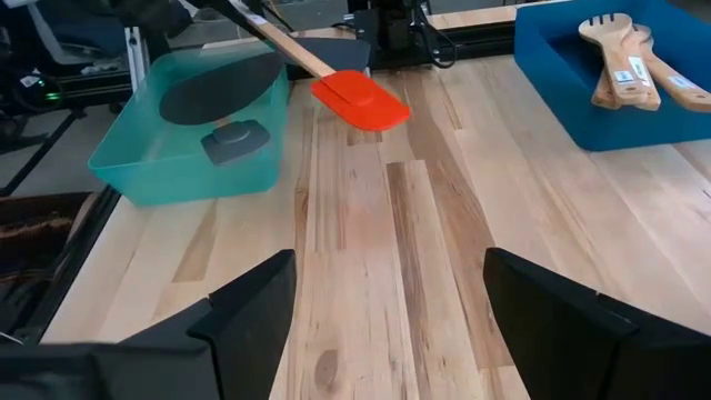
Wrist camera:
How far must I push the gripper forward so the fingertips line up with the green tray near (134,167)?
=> 25 cm.
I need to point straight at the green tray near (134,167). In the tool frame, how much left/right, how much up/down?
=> 24 cm left, 4 cm down.
